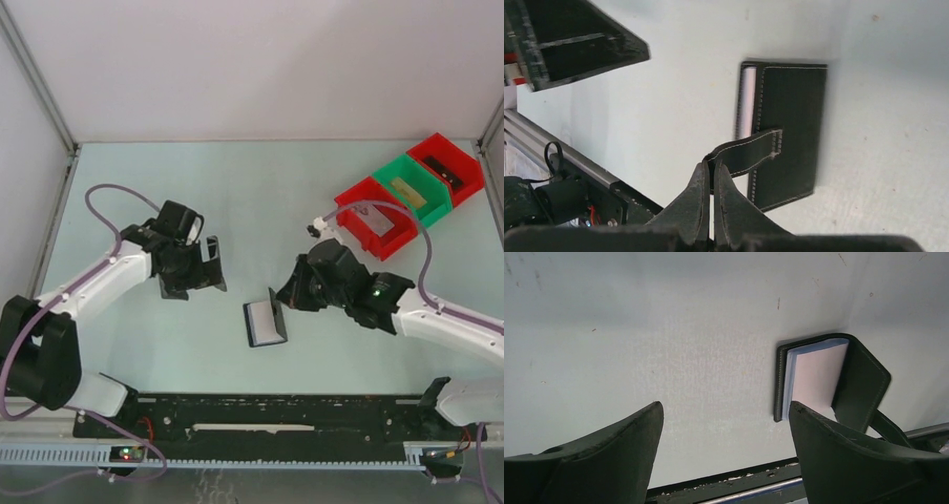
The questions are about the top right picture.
> How far does the spot at pixel 870,191 sit from the cover seen at 786,129?
A. 8.5 centimetres
B. 32.3 centimetres
C. 16.6 centimetres
D. 4.4 centimetres
A
> Check whether the distance from the camera to the cover seen at 786,129 is below 50 centimetres.
A. Yes
B. No
A
> Determine whether the spot at pixel 602,143 is positioned farther from the camera than the spot at pixel 921,144.
A. No
B. Yes
B
> What's the range from the camera to the spot at pixel 803,214?
A. 17.5 centimetres
B. 26.7 centimetres
B
> Which one is more distant from the lens: the spot at pixel 829,207 or the spot at pixel 522,133?
A. the spot at pixel 522,133
B. the spot at pixel 829,207
A
